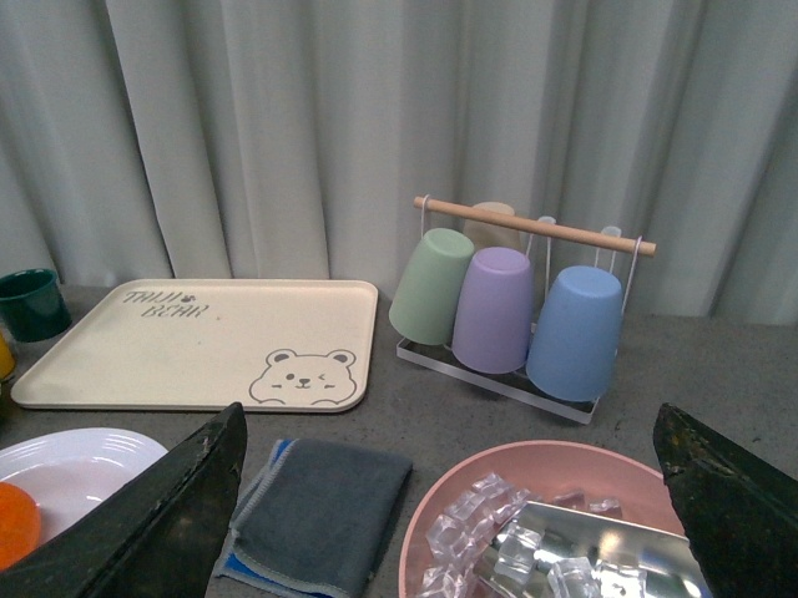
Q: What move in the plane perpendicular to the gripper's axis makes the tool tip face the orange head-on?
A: left 28.8 centimeters / down 24.8 centimeters
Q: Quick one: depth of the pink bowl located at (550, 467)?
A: 34.7 centimeters
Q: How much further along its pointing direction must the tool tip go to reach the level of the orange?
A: 15.9 centimeters
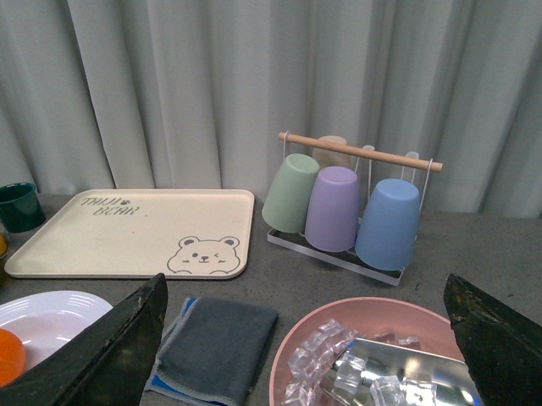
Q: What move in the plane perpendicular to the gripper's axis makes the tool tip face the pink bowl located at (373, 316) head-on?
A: right 9.8 centimeters / down 20.3 centimeters
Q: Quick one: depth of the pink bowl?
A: 34.9 centimeters
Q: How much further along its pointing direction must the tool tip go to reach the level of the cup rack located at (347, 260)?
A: 34.1 centimeters
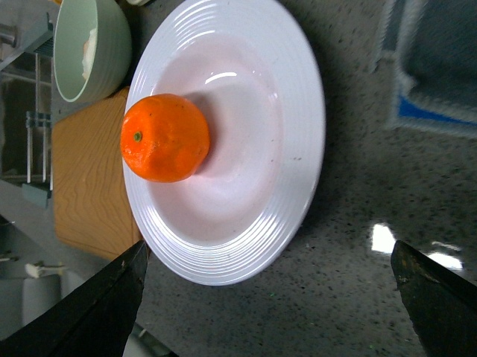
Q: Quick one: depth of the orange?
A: 22.4 centimeters
